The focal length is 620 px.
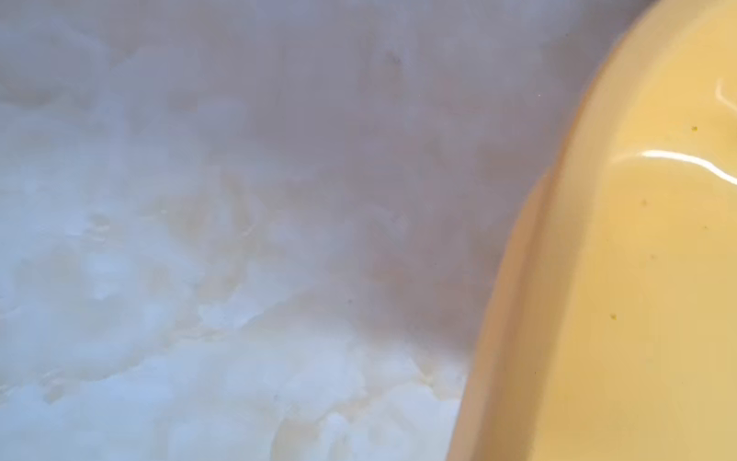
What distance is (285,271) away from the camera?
23.0 centimetres

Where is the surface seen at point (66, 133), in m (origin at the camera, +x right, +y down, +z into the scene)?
(-0.103, -0.032, 0.227)

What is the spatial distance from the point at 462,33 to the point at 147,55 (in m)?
0.124

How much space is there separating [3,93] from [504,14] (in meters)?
0.192

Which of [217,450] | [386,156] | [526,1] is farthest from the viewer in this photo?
[526,1]

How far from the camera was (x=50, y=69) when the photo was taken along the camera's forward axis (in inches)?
9.07

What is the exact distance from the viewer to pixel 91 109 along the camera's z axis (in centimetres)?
23.0

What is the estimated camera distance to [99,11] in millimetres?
237

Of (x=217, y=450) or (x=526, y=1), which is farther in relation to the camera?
(x=526, y=1)

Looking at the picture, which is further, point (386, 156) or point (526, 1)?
point (526, 1)

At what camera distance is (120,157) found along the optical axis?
0.229m

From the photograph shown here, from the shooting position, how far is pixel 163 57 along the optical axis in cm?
23.7

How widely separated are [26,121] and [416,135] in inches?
5.42

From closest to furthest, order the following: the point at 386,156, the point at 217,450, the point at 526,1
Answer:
the point at 217,450 → the point at 386,156 → the point at 526,1

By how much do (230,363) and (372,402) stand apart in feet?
0.169

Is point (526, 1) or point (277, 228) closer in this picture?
point (277, 228)

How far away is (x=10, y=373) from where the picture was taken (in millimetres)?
213

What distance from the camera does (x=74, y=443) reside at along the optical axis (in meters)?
0.212

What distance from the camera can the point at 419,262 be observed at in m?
0.238

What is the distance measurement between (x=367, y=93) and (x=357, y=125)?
0.013m

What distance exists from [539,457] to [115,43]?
7.79 inches

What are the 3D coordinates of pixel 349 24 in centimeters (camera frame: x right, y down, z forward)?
(-0.6, -7.8, 25.1)

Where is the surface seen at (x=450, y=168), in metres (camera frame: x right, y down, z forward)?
(0.035, -0.023, 0.247)
